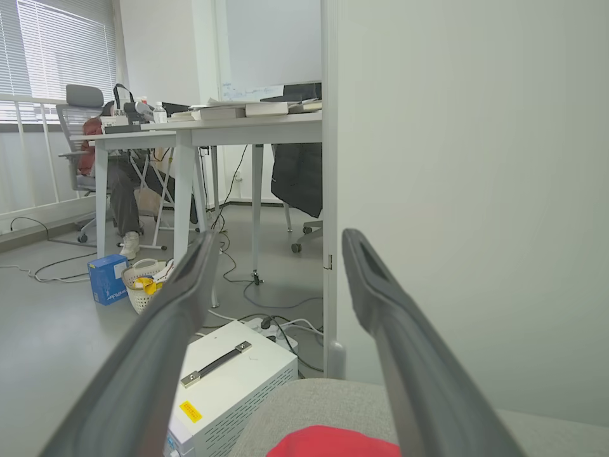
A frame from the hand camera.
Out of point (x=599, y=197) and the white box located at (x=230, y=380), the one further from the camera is the white box located at (x=230, y=380).
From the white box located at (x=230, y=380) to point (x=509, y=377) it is 0.525 m.
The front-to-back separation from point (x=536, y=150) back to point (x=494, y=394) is 0.122 m.
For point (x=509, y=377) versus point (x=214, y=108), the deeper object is point (x=214, y=108).
